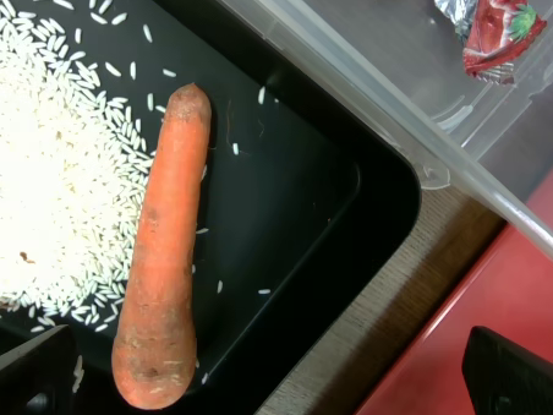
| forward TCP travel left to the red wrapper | 10.3 cm |
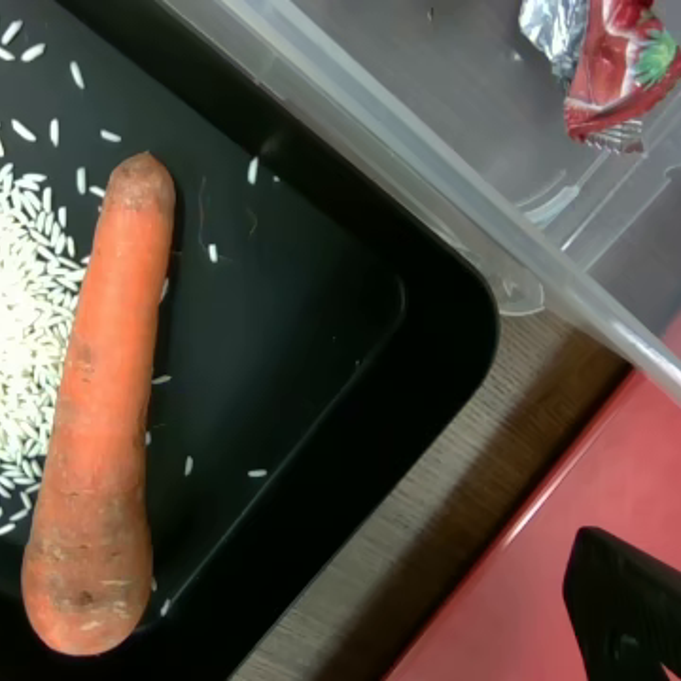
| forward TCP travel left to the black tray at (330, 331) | 10.8 cm |
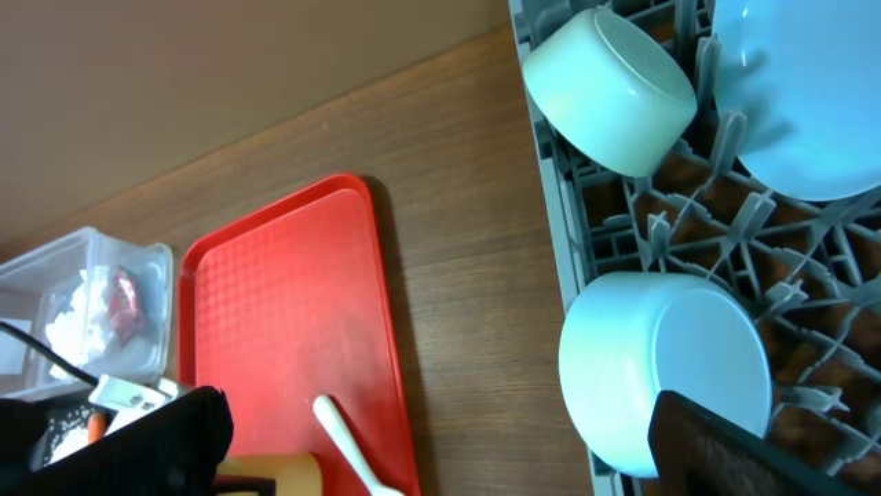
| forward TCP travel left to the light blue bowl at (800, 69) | 21.8 cm |
